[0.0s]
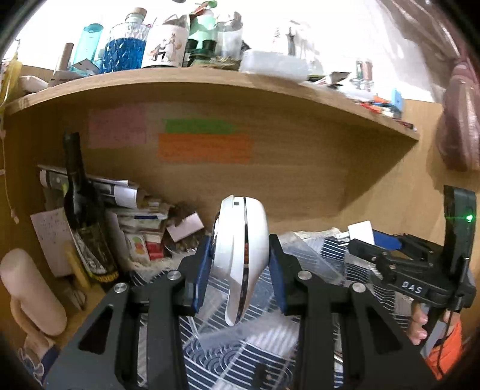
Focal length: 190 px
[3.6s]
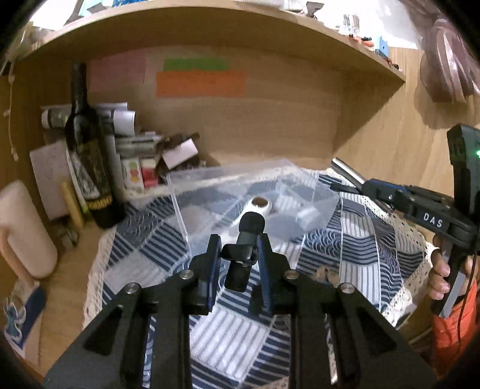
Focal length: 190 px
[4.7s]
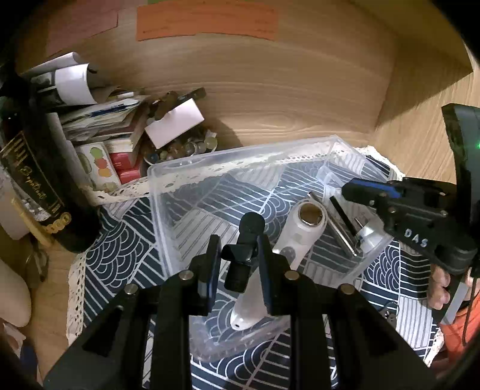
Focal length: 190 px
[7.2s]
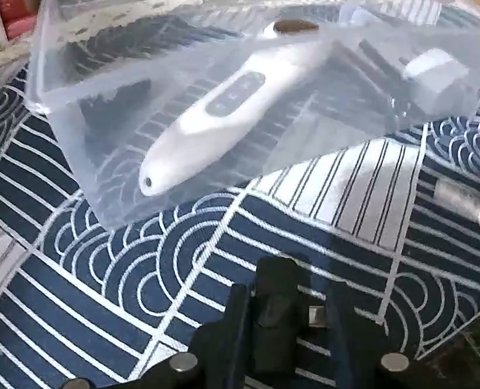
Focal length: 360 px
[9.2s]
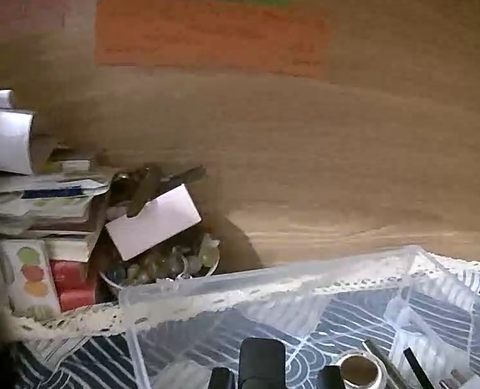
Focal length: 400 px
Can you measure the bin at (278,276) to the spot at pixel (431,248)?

28.1 cm

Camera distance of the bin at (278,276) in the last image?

27.7 cm

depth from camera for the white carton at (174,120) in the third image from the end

20.3 cm

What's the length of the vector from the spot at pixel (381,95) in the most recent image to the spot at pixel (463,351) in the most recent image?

25.5 cm

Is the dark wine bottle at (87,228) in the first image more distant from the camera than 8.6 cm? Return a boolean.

true

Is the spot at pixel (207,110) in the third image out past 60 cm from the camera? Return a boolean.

false

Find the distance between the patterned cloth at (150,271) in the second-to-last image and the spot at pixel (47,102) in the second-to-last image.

7.6 cm

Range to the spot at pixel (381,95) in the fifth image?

37.4 cm

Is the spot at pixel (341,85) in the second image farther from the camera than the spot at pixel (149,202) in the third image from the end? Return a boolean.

true

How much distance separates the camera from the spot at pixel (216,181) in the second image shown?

37.4 cm

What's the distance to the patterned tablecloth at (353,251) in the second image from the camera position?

26.9 cm

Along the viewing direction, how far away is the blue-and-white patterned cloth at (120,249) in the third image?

16.3 cm

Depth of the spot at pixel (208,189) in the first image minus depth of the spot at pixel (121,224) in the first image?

15.1 cm

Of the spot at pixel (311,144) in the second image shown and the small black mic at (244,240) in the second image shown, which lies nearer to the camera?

the small black mic at (244,240) in the second image shown

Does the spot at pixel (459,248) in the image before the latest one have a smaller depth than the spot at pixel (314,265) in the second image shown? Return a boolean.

true

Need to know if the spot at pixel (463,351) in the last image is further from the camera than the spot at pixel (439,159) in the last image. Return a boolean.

false

